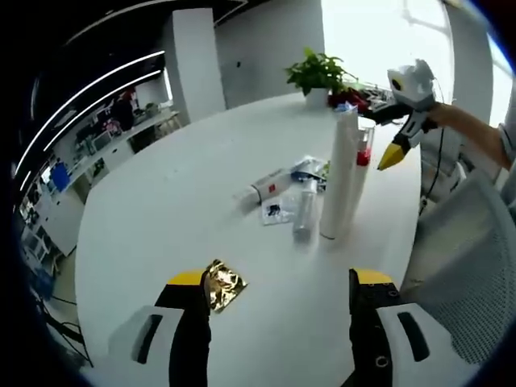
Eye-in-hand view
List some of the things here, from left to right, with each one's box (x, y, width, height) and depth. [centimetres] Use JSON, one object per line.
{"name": "green potted plant", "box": [145, 102, 14, 16], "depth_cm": 236.7}
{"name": "gold foil packet", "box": [206, 260, 42, 53], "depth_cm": 20.6}
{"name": "clear plastic packet", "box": [261, 195, 37, 31], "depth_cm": 30.1}
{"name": "green potted plant", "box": [285, 48, 72, 59], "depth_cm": 67.8}
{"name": "clear plastic packet", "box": [291, 156, 36, 26], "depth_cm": 39.1}
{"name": "clear plastic bottle", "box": [293, 180, 24, 61], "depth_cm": 24.7}
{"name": "white paper roll", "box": [319, 109, 39, 130], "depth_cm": 15.6}
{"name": "red clear container", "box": [356, 127, 18, 39], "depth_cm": 17.1}

